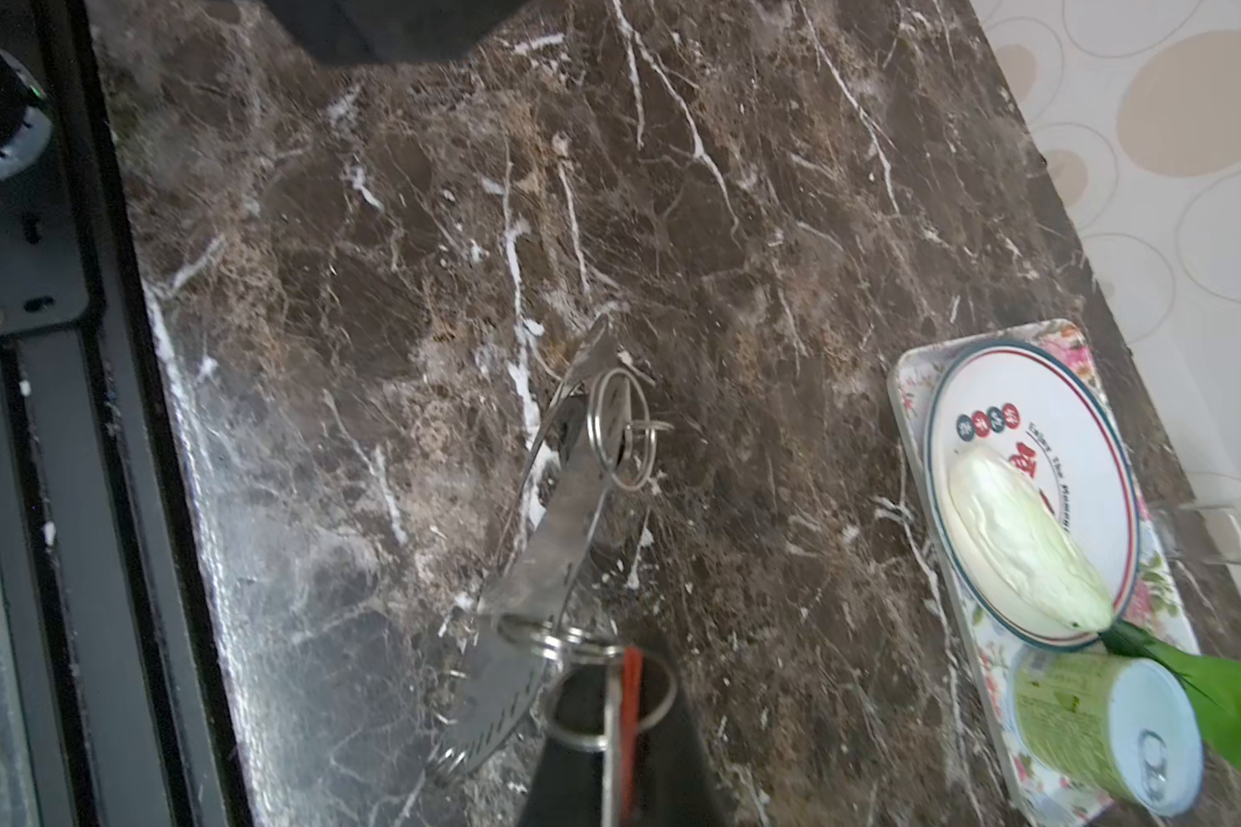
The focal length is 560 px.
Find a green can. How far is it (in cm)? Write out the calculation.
Location: (1104, 714)
Opposite edges: (1084, 782), (1135, 659)
Size in the image = sqrt((1135 - 1084)^2 + (782 - 659)^2) = 133 px
Actual size ≈ 7.4 cm
Distance from the camera = focal length * actual size / size in the image = 560 * 7.4 / 133 = 31.2 cm
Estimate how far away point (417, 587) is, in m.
0.279
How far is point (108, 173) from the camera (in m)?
0.279
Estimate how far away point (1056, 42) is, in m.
0.532
